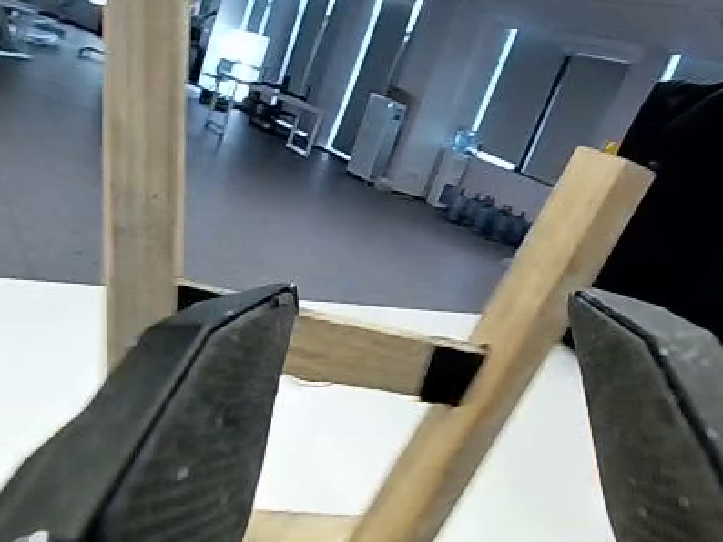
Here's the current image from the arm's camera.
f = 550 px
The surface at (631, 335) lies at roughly 7 cm from the camera.
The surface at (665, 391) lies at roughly 6 cm from the camera.
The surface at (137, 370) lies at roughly 7 cm from the camera.
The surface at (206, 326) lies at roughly 7 cm from the camera.
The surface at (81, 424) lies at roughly 7 cm from the camera.
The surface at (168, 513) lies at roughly 7 cm from the camera.
